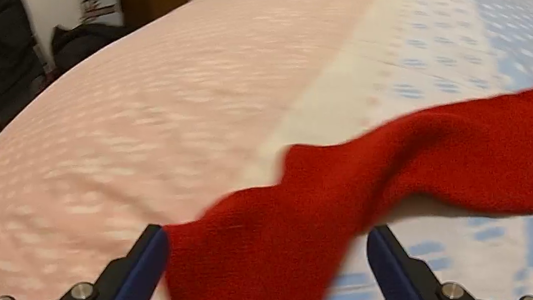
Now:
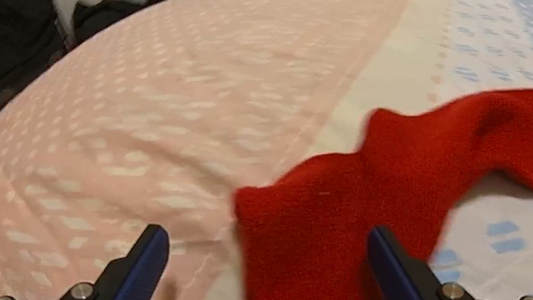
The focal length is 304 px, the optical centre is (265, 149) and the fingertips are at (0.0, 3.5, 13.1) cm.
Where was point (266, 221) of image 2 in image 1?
[186, 252]
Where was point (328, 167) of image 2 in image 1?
[238, 204]
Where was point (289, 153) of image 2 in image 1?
[215, 189]
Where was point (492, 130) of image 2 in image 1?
[417, 151]
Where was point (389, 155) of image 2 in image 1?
[298, 188]
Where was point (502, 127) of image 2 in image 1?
[429, 147]
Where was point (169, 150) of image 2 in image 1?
[117, 190]
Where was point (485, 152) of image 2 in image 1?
[405, 176]
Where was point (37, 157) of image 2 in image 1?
[15, 197]
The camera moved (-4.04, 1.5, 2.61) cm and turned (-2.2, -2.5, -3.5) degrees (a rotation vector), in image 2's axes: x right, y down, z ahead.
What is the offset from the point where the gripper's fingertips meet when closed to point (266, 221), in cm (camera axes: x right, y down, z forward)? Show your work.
In image 1: (186, 252)
Lens distortion: too large to triangulate
Depth by eye ≈ 11.6 cm
Right of the camera = (x − centre x) × depth ÷ focal length = (266 − 265) × 11.6 ÷ 304 = 0.0 cm
Down from the camera = (y − centre y) × depth ÷ focal length = (221 − 149) × 11.6 ÷ 304 = 2.7 cm
From the fingertips = (right, down, depth) − fingertips = (0.0, 2.7, 11.6) − (0.0, 3.5, 13.1) = (0.0, -0.8, -1.5) cm
Would closing now pinch that exact spot? maybe
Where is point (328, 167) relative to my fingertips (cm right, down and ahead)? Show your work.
In image 1: (238, 204)
Lens distortion: small
Corrected for the turn = (238, 204) rotated by (2.2, 2.5, 3.5) degrees = (249, 191)
Shift in x = 249 − 328 = -79 px
Pixels from centre = 249 − 265 = -16 px
Depth = (focal length × move right − pixels from centre × move ahead) ÷ shift = (304 × (-4.04) − (-16) × 2.61) ÷ (-79) = (-1228.16 − (-41.76)) ÷ (-79) = -1186.4 ÷ (-79) = 15.0 cm
Right of the camera = (x − centre x) × depth ÷ focal length = (328 − 265) × 15.0 ÷ 304 = 3.1 cm
Down from the camera = (y − centre y) × depth ÷ focal length = (167 − 149) × 15.0 ÷ 304 = 0.9 cm
From the fingertips = (right, down, depth) − fingertips = (3.1, 0.9, 15.0) − (0.0, 3.5, 13.1) = (3.1, -2.6, 1.9) cm
Would closing now pinch that exact spot? no
